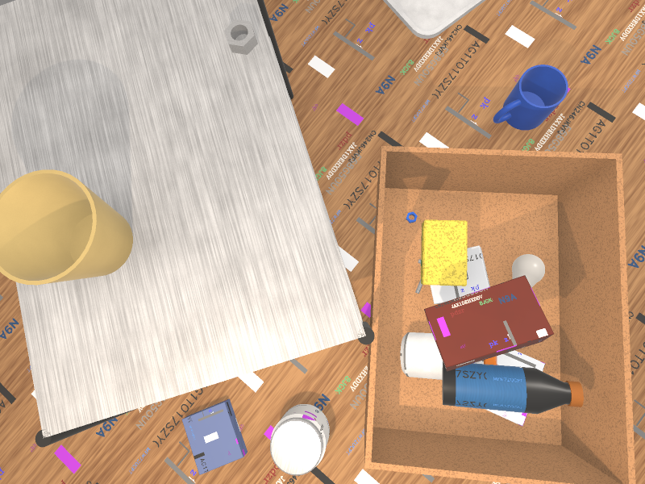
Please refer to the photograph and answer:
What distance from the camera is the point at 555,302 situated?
0.681m

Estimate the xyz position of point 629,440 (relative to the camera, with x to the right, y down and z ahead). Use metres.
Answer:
(0.347, 0.225, 0.491)

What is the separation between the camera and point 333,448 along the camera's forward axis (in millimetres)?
678

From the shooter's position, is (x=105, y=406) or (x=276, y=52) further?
(x=276, y=52)

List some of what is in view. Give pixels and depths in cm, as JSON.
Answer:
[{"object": "box", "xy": [488, 323], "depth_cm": 49.4}, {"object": "bottle", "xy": [508, 389], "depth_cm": 53.1}, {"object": "jar", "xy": [300, 440], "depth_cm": 59.3}, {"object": "mug", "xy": [537, 91], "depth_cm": 73.0}]

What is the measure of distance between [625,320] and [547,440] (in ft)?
0.811

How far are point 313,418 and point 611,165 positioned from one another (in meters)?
0.521

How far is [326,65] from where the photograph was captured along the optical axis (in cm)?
78.7

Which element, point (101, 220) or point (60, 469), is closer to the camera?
point (101, 220)

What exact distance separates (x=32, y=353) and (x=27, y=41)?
0.308 m

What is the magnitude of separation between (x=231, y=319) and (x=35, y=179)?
18.6cm

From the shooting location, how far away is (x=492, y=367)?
0.554 metres

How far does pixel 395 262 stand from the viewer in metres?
0.714

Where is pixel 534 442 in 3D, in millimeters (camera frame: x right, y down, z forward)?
(318, 301, 651)

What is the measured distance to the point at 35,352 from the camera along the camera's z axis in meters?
0.382

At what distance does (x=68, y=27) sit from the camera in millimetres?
435

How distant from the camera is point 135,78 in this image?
41.8 cm

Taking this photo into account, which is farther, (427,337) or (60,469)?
(60,469)
